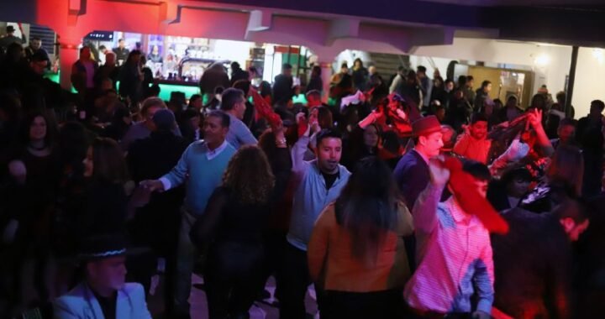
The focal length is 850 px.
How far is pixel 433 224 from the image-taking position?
15.2 ft

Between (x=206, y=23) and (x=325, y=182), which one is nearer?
(x=325, y=182)

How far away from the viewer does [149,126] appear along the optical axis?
779 cm

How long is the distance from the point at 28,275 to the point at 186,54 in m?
15.7

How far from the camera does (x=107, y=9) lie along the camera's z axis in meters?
16.8

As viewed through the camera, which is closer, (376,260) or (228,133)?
(376,260)

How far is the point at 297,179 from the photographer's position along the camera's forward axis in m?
6.42

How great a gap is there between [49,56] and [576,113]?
44.4 ft

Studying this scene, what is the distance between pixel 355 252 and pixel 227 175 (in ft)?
4.58

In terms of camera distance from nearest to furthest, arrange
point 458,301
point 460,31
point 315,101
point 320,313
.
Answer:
1. point 458,301
2. point 320,313
3. point 315,101
4. point 460,31

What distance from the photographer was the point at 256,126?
34.8ft

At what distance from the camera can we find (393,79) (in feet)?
62.7

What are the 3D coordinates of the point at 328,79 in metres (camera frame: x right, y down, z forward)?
(0.58, -1.83, 19.25)

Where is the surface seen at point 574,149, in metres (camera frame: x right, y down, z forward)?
(1.87, -0.07, 5.81)

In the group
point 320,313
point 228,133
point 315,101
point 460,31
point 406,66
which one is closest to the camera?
point 320,313

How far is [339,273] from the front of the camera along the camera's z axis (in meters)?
4.91

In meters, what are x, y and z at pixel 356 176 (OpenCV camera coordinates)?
(0.31, 0.10, 4.90)

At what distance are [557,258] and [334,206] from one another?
4.21ft

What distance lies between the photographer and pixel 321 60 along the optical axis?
62.2 feet

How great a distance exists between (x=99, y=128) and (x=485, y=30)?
440 inches

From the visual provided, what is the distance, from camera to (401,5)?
17.0 m

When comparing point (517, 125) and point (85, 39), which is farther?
point (85, 39)

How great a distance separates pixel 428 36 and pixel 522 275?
1468 centimetres
